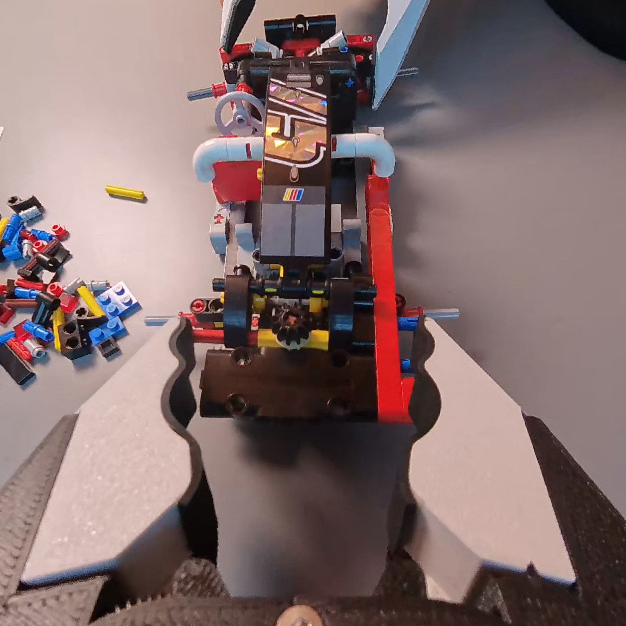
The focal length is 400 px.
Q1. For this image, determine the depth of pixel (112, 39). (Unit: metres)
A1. 0.307 metres

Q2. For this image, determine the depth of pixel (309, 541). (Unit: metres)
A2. 0.145 metres

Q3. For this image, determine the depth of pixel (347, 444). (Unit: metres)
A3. 0.163 metres

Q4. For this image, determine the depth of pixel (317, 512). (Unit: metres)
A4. 0.150 metres

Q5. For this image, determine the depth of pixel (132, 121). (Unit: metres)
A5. 0.265 metres

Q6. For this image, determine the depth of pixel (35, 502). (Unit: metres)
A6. 0.065 metres

